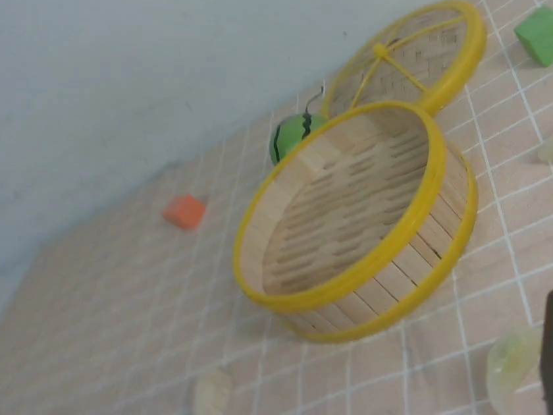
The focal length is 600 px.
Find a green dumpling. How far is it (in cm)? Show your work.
Location: (509, 361)
Edges: (490, 351), (528, 373)
Span in the image = sqrt((528 - 490)^2 + (373 - 351)^2) = 44 px
Real span ≈ 2.8 cm
Depth = focal length * real span / span in the image = 600 * 2.8 / 44 = 38.2 cm
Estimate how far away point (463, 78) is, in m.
0.602
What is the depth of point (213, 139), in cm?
93.1
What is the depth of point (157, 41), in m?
0.809
